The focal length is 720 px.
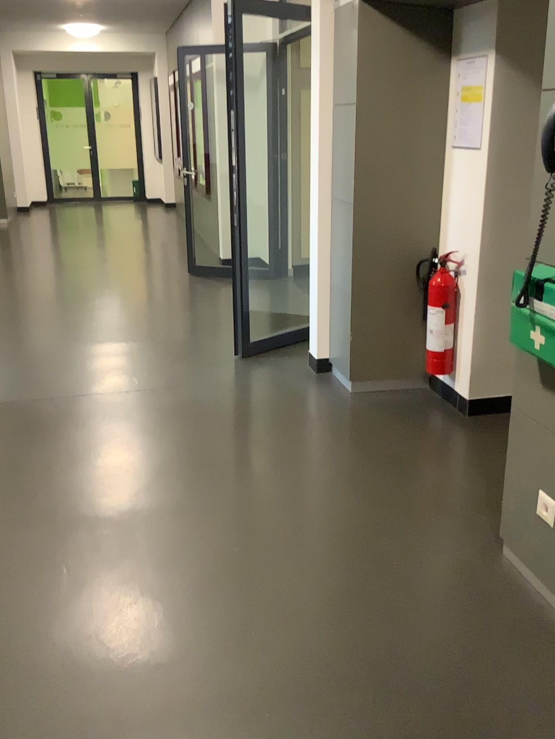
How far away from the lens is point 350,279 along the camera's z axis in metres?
4.00

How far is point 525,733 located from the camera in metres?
1.89

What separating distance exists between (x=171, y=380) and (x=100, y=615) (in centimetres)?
214

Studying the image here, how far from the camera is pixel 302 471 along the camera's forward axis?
10.6ft

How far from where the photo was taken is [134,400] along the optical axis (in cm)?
402

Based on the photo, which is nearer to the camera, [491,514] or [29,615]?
[29,615]

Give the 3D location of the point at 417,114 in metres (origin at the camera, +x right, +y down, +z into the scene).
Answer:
(0.73, -1.33, 3.68)

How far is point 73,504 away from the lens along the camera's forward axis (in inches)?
117

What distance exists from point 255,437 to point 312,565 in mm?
1098

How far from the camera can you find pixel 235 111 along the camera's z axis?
431 cm

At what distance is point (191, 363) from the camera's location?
4.63m

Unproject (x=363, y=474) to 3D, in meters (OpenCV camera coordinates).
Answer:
(0.38, 0.47, 3.21)

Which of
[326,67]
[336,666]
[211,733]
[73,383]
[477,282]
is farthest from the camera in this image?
[73,383]

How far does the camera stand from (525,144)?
3304mm

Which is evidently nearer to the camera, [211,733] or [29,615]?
[211,733]

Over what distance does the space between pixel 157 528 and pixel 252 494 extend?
1.45 ft

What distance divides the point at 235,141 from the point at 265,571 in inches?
112

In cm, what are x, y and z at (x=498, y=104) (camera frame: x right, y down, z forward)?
(103, -124, 331)

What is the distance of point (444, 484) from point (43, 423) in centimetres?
204

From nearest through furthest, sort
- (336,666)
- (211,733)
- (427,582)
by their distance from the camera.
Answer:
(211,733)
(336,666)
(427,582)

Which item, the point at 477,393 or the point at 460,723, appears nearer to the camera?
the point at 460,723

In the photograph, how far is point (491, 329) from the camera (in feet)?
12.1

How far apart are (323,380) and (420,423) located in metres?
0.81
